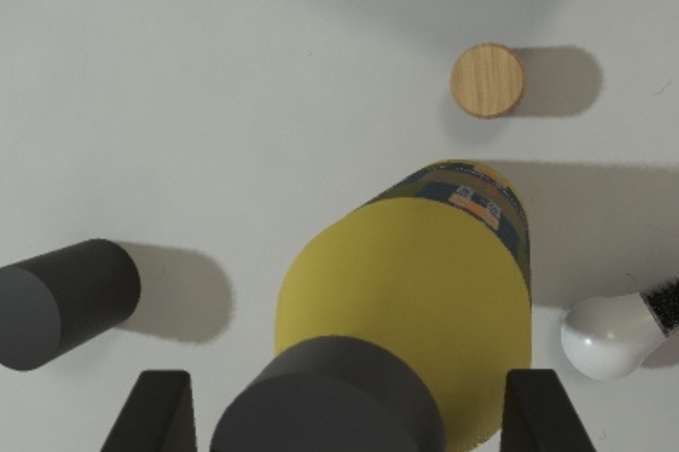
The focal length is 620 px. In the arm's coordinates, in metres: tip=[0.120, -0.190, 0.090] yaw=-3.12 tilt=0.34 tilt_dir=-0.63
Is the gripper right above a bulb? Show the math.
Bulb: at (627, 328)
Going straight down, the gripper lands at: (402, 327)
Gap right in the image ≈ 0.061 m
Gap up in the image ≈ -0.022 m
Image right, in the arm's axes = (cos(yaw), sin(yaw)) = (cos(-3.12), sin(-3.12)) = (-1.000, -0.022)
Image up, in the arm's axes = (-sin(yaw), cos(yaw)) = (0.022, -1.000)
Move = gap right · image right + gap up · image up = 0.061 · (-1.000, -0.022) + (-0.022) · (0.022, -1.000) = (-0.061, 0.021) m
Target = tip + move = (0.120, -0.190) + (-0.061, 0.021) = (0.059, -0.169) m
Distance to move = √((-0.061)² + 0.021²) = 0.065 m
Lined up (within 0.02 m)? 0.065 ≥ 0.02, so no
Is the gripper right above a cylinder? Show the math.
Cylinder: at (489, 80)
Going straight down, the gripper lands at: (402, 327)
Gap right in the image ≈ 0.014 m
Gap up in the image ≈ 0.060 m
Image right, in the arm's axes = (cos(yaw), sin(yaw)) = (cos(-3.12), sin(-3.12)) = (-1.000, -0.022)
Image up, in the arm's axes = (-sin(yaw), cos(yaw)) = (0.022, -1.000)
Move = gap right · image right + gap up · image up = 0.014 · (-1.000, -0.022) + 0.060 · (0.022, -1.000) = (-0.013, -0.060) m
Target = tip + move = (0.120, -0.190) + (-0.013, -0.060) = (0.107, -0.250) m
Distance to move = √((-0.013)² + (-0.060)²) = 0.061 m
Lined up (within 0.02 m)? 0.061 ≥ 0.02, so no
